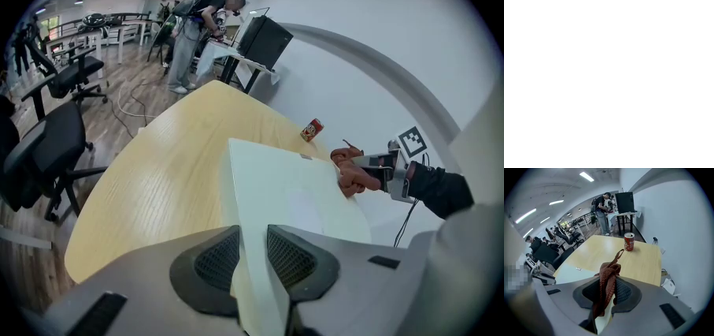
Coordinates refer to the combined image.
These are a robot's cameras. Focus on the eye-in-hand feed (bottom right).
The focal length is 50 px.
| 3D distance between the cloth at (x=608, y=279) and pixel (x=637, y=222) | 7.1 ft |
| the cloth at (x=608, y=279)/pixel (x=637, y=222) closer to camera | the cloth at (x=608, y=279) |
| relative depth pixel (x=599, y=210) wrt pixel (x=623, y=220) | -1.3 ft |
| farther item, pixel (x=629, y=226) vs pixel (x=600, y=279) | pixel (x=629, y=226) |
